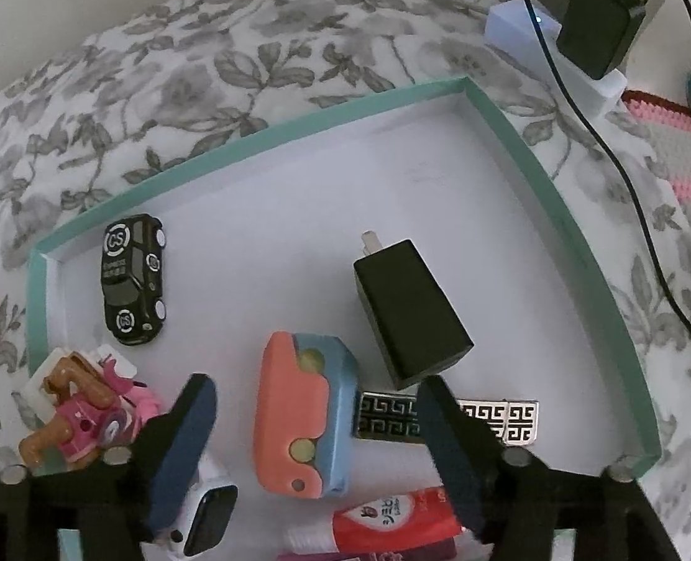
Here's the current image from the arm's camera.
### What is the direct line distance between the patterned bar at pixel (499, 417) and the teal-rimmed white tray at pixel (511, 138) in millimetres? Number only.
142

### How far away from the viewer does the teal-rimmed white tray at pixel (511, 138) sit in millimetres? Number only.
185

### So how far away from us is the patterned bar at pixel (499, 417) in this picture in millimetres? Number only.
147

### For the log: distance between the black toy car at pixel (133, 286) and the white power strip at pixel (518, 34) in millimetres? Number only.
306

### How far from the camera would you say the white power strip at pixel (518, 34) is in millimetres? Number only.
221

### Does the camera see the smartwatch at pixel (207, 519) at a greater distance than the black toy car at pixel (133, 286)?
no

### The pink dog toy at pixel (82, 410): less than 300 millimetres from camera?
yes

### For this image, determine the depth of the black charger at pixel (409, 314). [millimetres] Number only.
140

